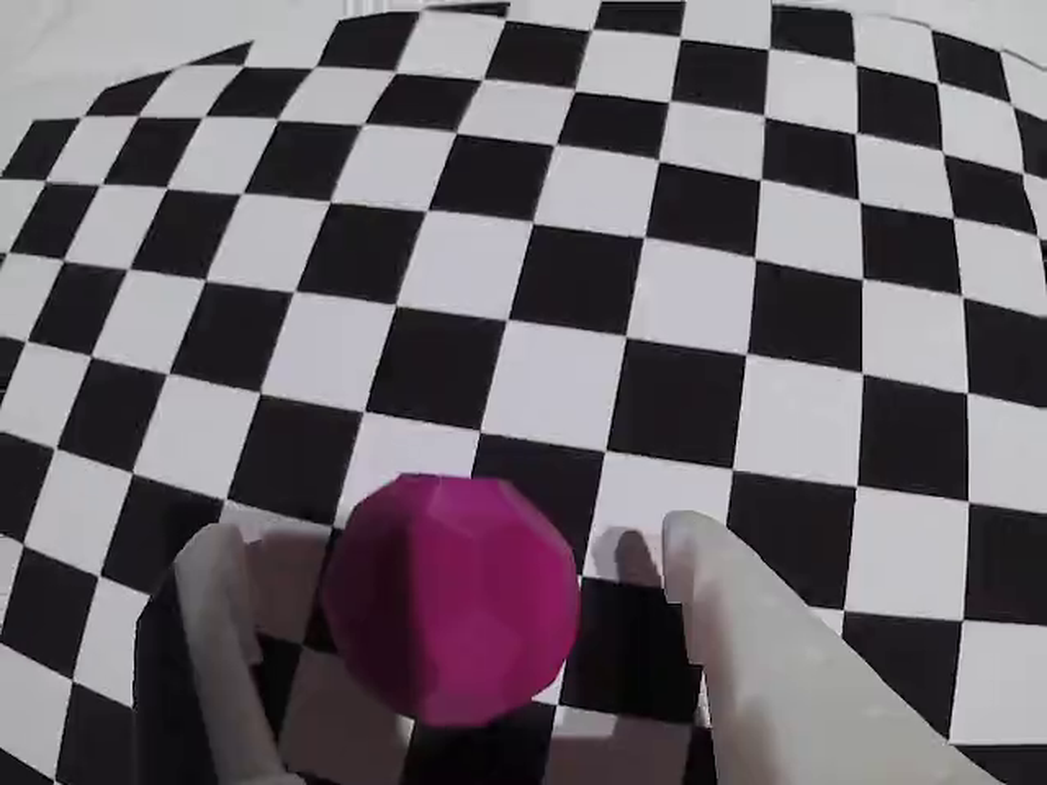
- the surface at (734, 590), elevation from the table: 1.5 in.
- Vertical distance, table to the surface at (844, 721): 2.2 in.
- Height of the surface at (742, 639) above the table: 1.7 in.
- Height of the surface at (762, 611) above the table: 1.6 in.
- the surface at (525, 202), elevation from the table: 0.0 in.
